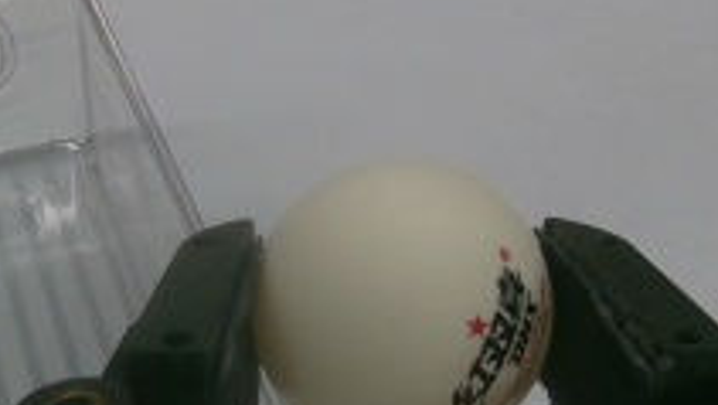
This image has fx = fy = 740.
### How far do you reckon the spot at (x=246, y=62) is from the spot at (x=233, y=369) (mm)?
roughly 240 millimeters

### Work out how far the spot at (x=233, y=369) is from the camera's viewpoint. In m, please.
The camera is 0.076 meters from the spot at (x=233, y=369).

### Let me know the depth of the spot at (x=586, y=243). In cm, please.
The spot at (x=586, y=243) sits about 8.9 centimeters away.

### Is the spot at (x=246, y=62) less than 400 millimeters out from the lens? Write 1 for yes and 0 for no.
1

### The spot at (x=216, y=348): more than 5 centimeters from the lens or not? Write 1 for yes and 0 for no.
1

